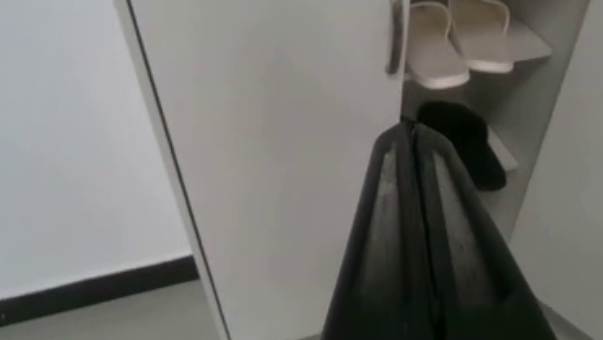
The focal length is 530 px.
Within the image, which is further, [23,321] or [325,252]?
[23,321]

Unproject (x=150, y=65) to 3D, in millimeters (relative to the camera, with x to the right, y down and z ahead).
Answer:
(-115, -81, 429)

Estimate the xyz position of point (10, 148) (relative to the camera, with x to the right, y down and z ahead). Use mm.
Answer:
(-388, -29, 771)

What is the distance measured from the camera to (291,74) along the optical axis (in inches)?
18.47

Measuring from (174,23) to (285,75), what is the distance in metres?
0.102

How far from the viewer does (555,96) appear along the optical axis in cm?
62.5

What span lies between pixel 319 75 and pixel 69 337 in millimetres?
731

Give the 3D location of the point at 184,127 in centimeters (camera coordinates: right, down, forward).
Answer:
(-9.9, -3.7, 47.8)

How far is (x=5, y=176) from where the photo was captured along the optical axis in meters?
0.799

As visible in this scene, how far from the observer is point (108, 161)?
81.9cm

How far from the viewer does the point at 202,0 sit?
40.4 centimetres

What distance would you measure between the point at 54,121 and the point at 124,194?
0.161m

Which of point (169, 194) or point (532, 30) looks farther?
point (169, 194)

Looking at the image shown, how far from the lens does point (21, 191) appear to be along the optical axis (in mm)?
821

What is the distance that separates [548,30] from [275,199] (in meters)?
0.385

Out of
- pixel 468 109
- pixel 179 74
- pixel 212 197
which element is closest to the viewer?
pixel 179 74

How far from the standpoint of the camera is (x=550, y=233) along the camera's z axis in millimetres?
705

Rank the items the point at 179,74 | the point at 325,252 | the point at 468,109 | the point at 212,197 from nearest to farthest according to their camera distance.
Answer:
the point at 179,74, the point at 212,197, the point at 325,252, the point at 468,109

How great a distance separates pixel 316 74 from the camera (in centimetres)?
47.7

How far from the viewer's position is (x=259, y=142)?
513mm

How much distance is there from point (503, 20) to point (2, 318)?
93.1cm

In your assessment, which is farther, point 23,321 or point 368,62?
point 23,321

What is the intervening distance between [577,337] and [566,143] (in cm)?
46.6
